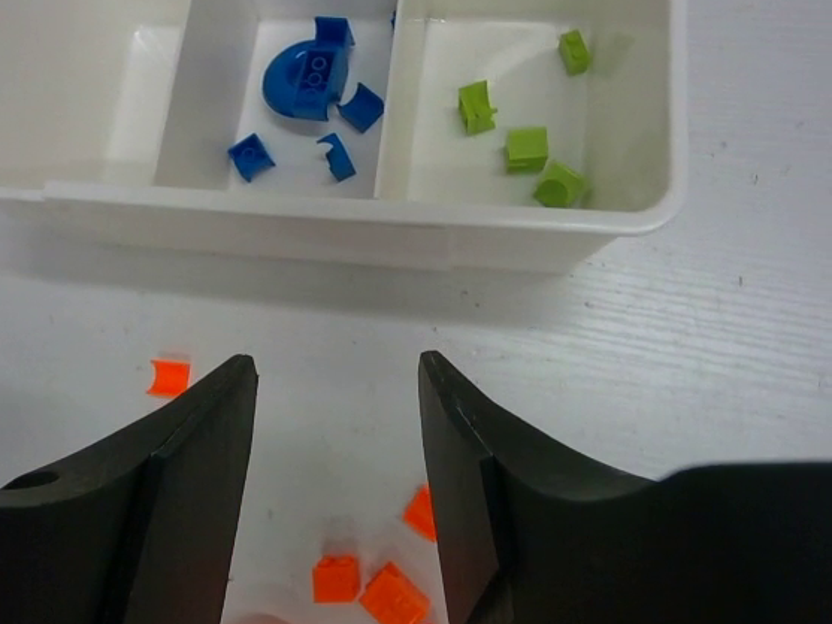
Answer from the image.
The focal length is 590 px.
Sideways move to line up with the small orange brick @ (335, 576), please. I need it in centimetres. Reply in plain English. The horizontal offset in the image from the tool tip to the small orange brick @ (335, 576) is 0.3 centimeters to the left.
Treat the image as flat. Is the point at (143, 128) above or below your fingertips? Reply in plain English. In the image, the point at (143, 128) is above the fingertips.
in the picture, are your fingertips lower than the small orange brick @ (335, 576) No.
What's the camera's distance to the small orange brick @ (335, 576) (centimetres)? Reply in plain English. In camera coordinates, the small orange brick @ (335, 576) has a depth of 23.1 centimeters.
